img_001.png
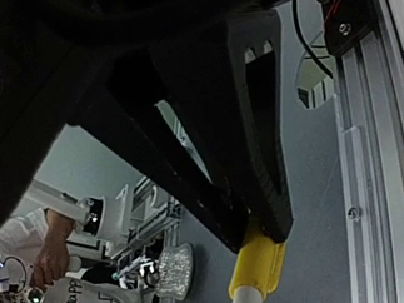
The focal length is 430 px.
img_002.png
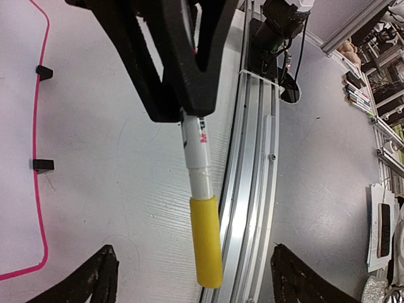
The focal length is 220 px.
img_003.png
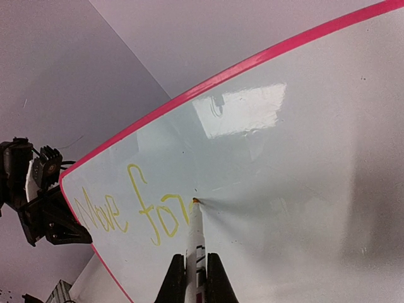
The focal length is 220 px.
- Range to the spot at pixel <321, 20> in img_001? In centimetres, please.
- That's 49 cm.
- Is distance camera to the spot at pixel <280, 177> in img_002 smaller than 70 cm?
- Yes.
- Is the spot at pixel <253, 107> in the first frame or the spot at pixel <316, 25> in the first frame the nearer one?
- The spot at pixel <253, 107> in the first frame is closer.
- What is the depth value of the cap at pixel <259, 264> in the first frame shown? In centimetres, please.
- The depth is 13 cm.
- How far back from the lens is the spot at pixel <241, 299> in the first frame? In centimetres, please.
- It's roughly 12 cm from the lens.
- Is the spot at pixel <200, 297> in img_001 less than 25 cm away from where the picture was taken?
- No.
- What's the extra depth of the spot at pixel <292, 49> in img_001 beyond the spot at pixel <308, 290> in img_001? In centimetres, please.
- 15 cm behind.
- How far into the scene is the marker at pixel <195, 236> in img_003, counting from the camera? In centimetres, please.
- 11 cm or so.
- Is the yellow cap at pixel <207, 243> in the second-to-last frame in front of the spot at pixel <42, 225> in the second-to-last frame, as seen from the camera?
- Yes.
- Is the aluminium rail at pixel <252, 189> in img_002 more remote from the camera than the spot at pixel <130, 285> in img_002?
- Yes.
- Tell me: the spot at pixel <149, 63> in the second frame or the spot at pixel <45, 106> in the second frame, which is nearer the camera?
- The spot at pixel <149, 63> in the second frame.
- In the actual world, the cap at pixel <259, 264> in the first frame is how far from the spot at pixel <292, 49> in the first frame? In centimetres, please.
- It's about 46 cm.
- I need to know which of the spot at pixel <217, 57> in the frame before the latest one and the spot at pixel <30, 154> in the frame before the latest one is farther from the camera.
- I think the spot at pixel <30, 154> in the frame before the latest one.
